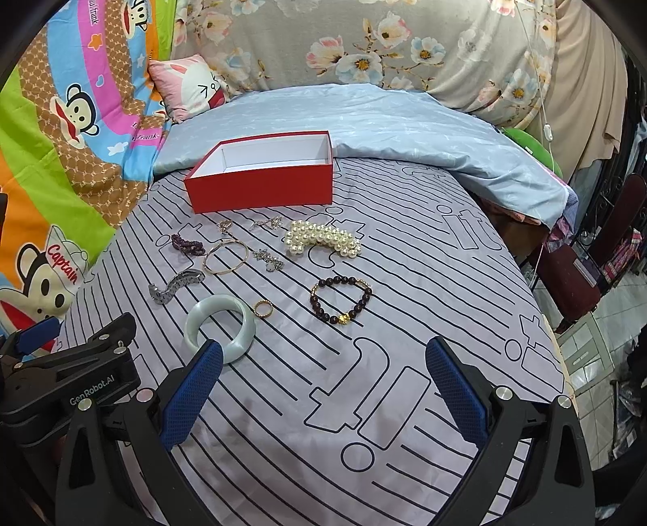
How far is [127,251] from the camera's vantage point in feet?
1.02

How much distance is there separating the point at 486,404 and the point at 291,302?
0.21 m

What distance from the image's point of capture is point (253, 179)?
0.33 meters

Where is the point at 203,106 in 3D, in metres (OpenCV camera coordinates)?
(-0.529, -0.718, 0.819)

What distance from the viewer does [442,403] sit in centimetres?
17.5

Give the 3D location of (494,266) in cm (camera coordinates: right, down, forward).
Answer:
(22.3, -0.8, 27.6)

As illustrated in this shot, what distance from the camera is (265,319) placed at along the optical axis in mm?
241

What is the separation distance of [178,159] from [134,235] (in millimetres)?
243

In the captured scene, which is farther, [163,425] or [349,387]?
[349,387]

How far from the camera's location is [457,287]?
25.9 cm

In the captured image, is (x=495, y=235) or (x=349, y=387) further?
(x=495, y=235)

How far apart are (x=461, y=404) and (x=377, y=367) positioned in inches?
5.38

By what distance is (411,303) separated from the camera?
9.75 inches

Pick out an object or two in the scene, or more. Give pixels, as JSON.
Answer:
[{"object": "pearl bracelet", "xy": [321, 239]}, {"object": "pale green bangle", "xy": [220, 323]}, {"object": "dark bead bracelet", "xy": [339, 299]}, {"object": "small gold ring", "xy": [263, 309]}]

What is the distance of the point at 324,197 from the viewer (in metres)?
0.36

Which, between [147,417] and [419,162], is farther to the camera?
[419,162]

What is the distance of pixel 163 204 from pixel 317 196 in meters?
0.30

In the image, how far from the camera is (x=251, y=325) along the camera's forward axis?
21.7 cm
